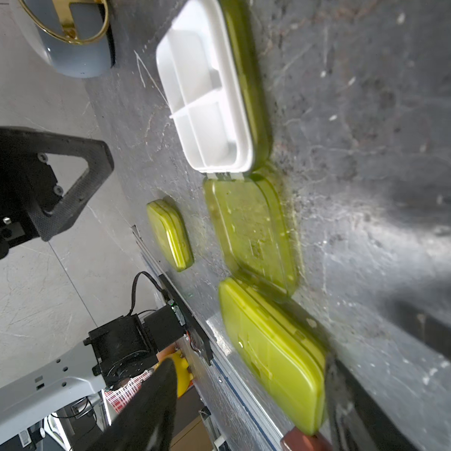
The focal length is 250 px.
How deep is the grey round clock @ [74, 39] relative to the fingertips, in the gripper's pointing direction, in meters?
approximately 0.185 m
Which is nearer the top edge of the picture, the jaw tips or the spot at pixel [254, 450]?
the jaw tips
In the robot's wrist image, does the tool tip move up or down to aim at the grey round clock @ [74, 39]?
up
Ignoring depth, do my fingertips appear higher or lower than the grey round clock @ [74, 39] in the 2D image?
lower
